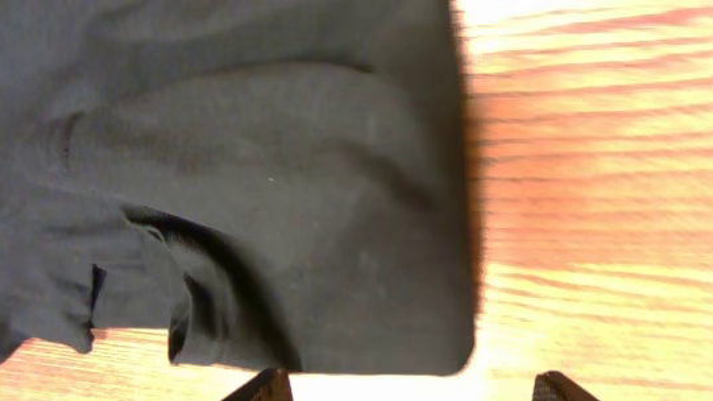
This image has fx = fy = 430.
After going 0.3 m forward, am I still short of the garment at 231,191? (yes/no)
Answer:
no
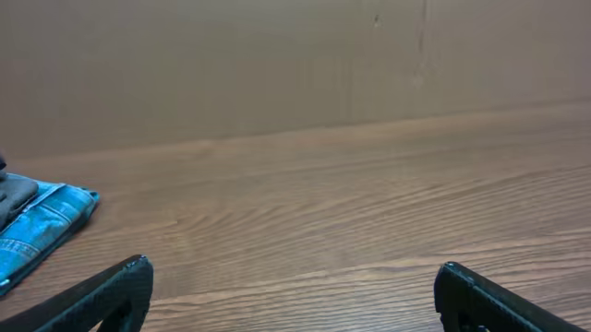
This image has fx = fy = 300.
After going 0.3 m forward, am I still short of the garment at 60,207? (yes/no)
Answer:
no
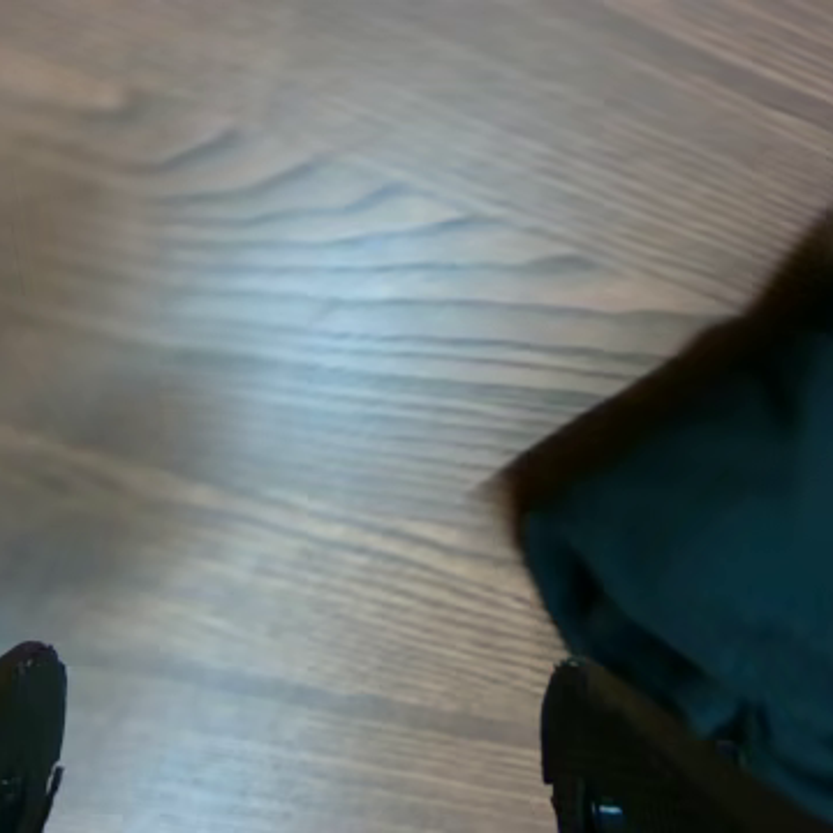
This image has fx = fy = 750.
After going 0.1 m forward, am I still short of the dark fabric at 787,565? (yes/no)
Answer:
yes
